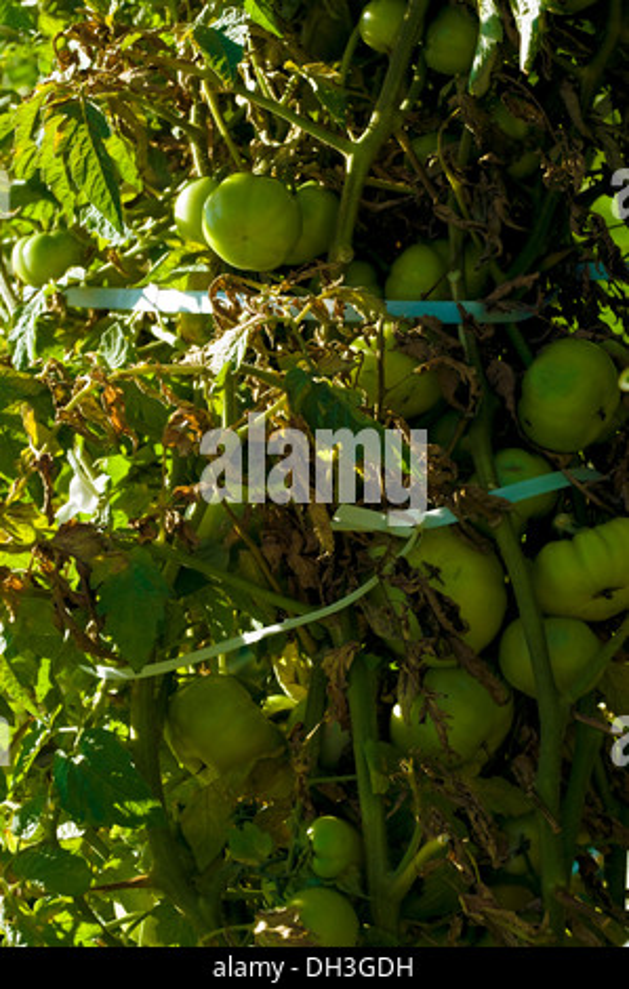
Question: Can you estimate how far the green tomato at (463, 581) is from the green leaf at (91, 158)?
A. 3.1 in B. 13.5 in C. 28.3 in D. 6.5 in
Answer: B.

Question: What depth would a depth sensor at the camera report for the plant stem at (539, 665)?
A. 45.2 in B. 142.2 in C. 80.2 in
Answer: A.

